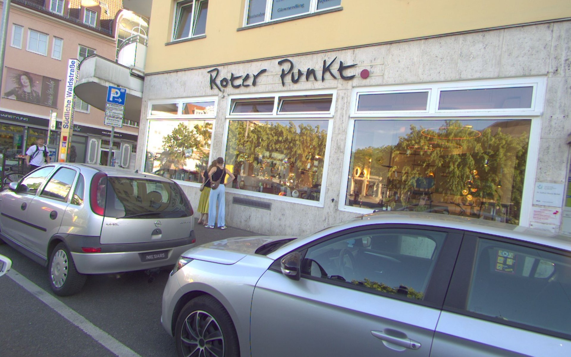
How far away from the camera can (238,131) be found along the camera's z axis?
28.4ft

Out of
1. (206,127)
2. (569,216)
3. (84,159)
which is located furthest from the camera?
(84,159)

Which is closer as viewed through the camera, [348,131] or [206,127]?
[348,131]

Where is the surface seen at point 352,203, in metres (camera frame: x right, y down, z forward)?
(1.64, 0.42, 7.28)

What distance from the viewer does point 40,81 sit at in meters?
21.8

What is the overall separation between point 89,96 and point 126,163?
627 inches

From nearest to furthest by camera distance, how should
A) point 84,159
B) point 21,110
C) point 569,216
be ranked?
point 569,216 < point 21,110 < point 84,159

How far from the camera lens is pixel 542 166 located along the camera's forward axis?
15.5ft

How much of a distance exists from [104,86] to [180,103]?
247 centimetres

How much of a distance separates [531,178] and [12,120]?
28.9m

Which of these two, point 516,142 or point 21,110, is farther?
point 21,110

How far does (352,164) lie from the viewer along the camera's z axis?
6.61m

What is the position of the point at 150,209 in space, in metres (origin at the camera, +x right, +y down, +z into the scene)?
(-1.69, 0.27, 3.63)

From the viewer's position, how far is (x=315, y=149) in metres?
13.1

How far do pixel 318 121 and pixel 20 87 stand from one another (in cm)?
2502

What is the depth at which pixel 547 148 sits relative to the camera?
4.69m

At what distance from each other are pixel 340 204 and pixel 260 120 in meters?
3.05

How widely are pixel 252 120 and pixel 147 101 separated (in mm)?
4605

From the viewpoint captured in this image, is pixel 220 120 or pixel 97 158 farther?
pixel 97 158

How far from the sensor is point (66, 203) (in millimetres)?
3392

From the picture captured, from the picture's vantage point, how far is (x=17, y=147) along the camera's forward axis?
2570 centimetres

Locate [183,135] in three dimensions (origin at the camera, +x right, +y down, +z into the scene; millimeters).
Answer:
(-4048, -1903, 11447)

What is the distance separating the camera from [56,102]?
2241cm
